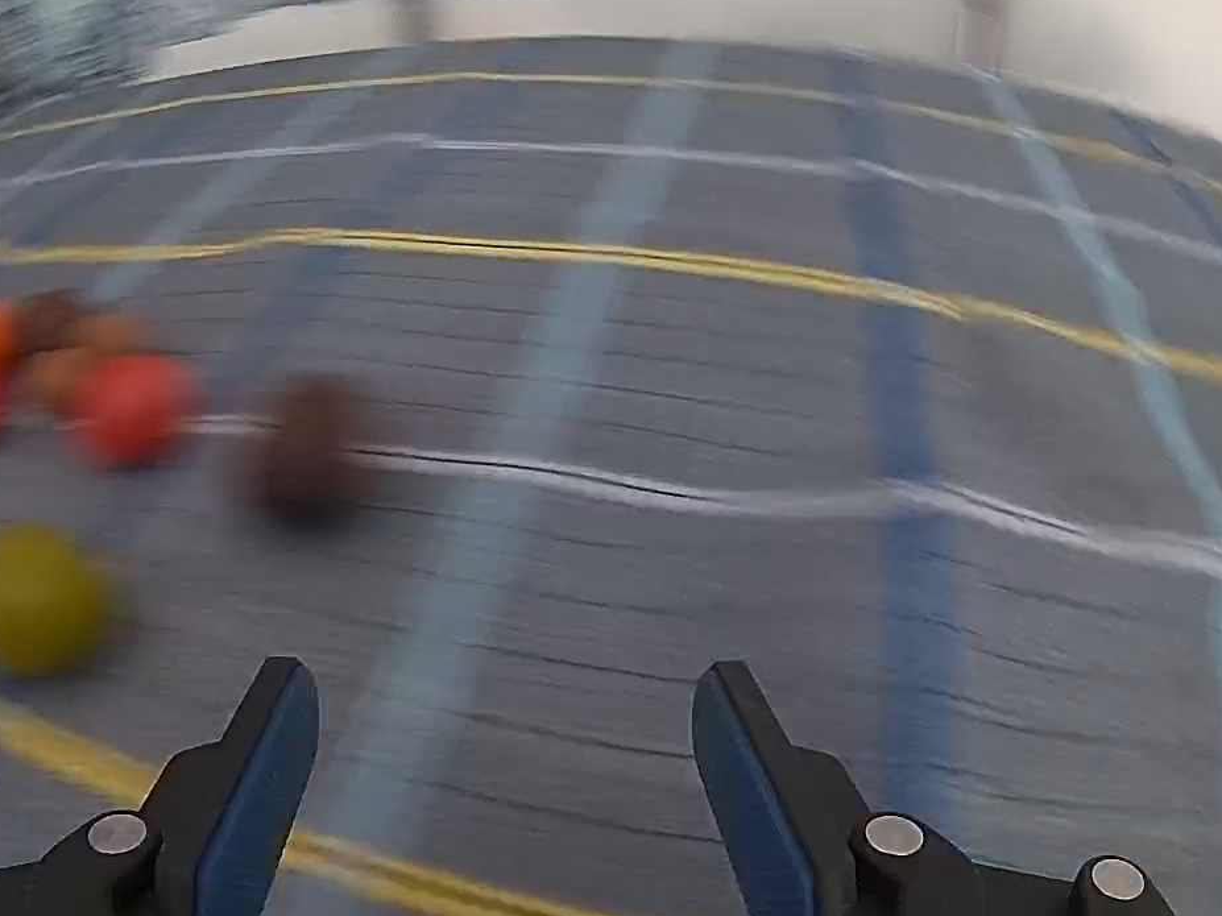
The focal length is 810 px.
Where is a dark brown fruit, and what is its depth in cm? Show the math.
Position in the image: (310, 469)
Edge pixels: (300, 379), (316, 527)
Apparent size = sqrt((316 - 300)**2 + (527 - 379)**2) = 149 px
Physical size ~ 3.8 cm
Distance = focal length * physical size / apparent size = 810 * 3.8 / 149 = 20.7 cm
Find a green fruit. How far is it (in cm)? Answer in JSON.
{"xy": [32, 595], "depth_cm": 16.3}
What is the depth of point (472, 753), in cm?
15.8
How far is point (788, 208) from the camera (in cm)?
30.6
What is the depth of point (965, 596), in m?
0.17
